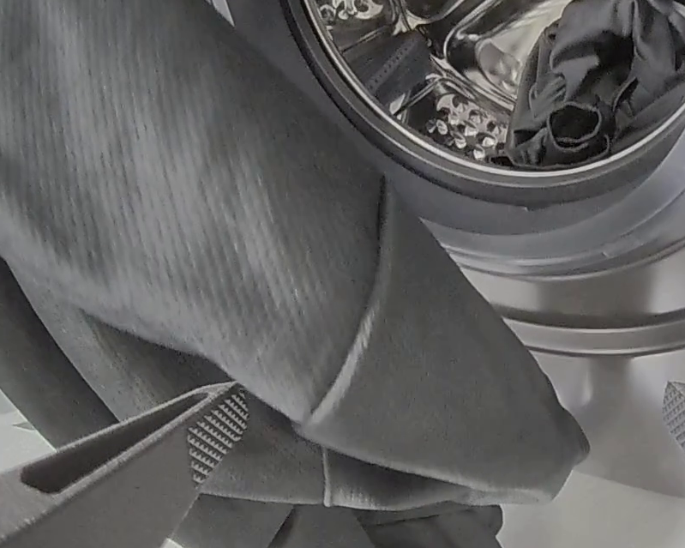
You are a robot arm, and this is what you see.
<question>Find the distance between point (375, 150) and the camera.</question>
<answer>33.9 cm</answer>
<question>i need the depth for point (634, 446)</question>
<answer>30.7 cm</answer>
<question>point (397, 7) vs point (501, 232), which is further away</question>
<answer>Point (397, 7)</answer>
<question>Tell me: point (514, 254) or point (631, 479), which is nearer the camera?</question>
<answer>Point (514, 254)</answer>
